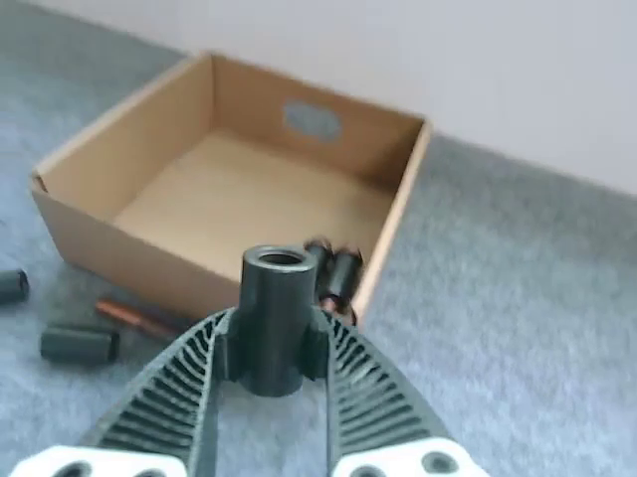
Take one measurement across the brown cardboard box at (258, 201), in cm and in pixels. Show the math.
Real size ≈ 18.8 cm
Edge pixels: (69, 142), (390, 243)
Size in pixels = √((390 − 69)² + (243 − 142)²) = 337 px
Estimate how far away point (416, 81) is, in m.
0.425
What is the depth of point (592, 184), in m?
0.424
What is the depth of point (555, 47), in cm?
36.4
